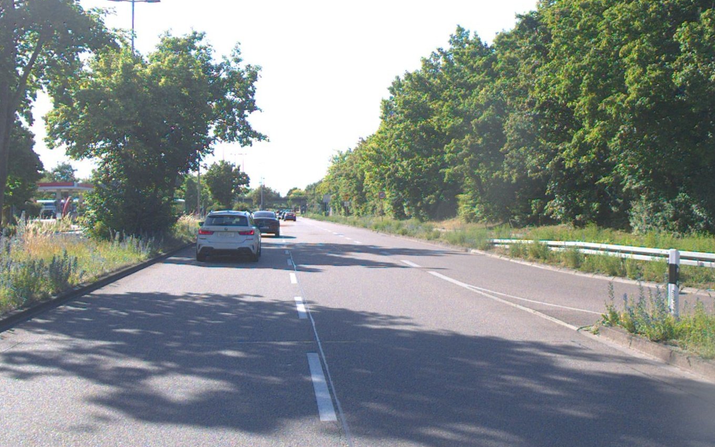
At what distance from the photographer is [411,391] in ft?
23.9

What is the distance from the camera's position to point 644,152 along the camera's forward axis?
30.5 meters

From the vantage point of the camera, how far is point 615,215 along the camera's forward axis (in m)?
34.2

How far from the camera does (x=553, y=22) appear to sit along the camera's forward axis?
34.2 meters

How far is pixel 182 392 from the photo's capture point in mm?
7202

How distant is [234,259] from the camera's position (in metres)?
25.9

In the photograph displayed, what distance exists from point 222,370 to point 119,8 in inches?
520

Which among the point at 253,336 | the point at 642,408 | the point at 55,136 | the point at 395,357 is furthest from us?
the point at 55,136

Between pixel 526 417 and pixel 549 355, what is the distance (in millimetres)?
2861

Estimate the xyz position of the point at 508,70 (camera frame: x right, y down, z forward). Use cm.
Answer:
(811, -786, 4556)

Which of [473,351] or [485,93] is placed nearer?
[473,351]

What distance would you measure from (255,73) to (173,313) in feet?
106

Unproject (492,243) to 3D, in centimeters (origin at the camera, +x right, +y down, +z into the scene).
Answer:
(520, 73, 3274)

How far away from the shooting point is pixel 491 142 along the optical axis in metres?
46.6

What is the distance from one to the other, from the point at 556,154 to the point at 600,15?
22.2ft

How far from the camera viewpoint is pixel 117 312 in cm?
1248

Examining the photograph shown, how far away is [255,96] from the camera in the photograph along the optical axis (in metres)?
45.6

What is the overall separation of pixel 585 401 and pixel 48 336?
6.47 m

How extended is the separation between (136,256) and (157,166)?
11.7m

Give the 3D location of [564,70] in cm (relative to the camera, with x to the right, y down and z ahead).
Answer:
(753, -532, 3089)

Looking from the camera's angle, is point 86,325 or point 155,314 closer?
point 86,325

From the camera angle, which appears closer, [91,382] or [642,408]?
[642,408]

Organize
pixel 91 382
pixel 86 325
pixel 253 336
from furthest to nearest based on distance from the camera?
pixel 86 325 → pixel 253 336 → pixel 91 382
